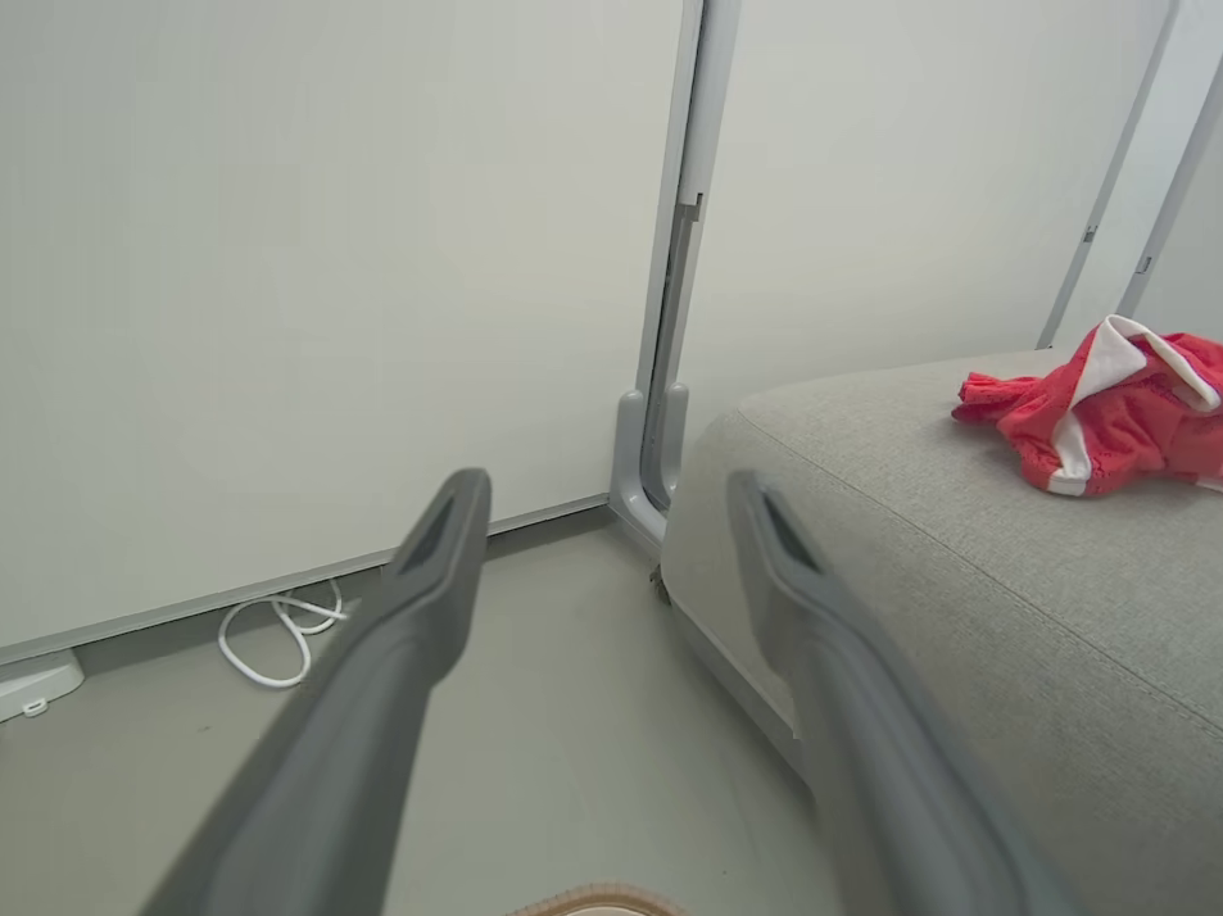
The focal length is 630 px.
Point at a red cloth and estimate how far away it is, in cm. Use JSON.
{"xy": [1150, 408], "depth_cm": 41.7}
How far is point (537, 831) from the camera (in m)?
0.558
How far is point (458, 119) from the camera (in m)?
0.594
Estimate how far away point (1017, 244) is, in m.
1.192
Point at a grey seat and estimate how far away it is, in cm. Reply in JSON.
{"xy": [1173, 639], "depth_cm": 34.1}
